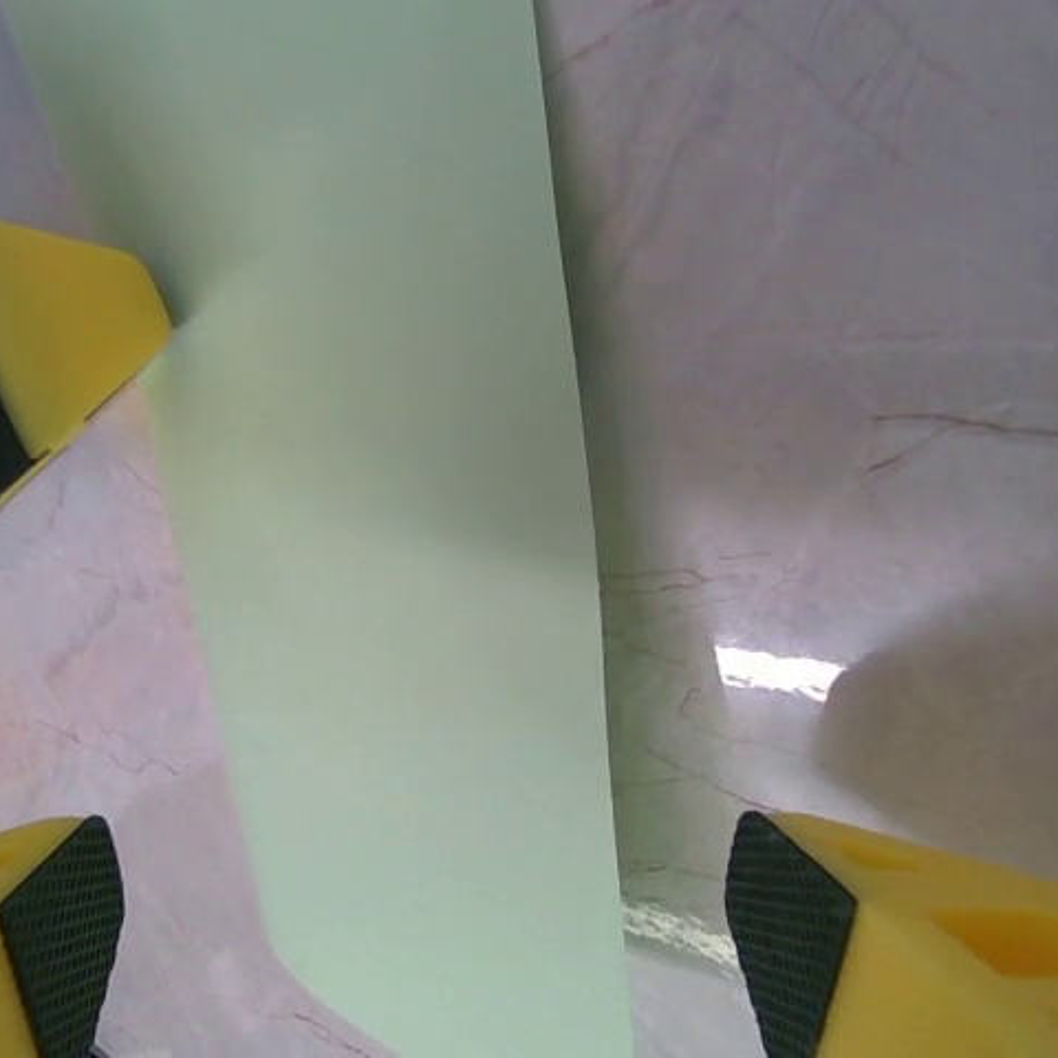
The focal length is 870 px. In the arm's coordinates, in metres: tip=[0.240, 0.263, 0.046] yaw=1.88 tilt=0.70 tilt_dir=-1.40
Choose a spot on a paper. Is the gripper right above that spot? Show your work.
Paper: pixel (378, 554)
Where the gripper would land: (592, 711)
Error right in the picture ~ -0.039 m
Error up in the picture ~ 0.013 m
Picture right, in the arm's axes = (cos(yaw), sin(yaw)) = (cos(1.88), sin(1.88)) = (-0.304, 0.953)
Picture up, in the arm's axes = (-sin(yaw), cos(yaw)) = (-0.953, -0.304)
Move = error right * picture right + error up * picture up = -0.039 * (-0.304, 0.953) + 0.013 * (-0.953, -0.304) = (-0.001, -0.041) m
New position = tip + move = (0.240, 0.263) + (-0.001, -0.041) = (0.239, 0.222) m
Distance to move = sqrt((-0.001)**2 + (-0.041)**2) = 0.041 m
Lined up (within 0.02 m)? 0.041 >= 0.02, so no
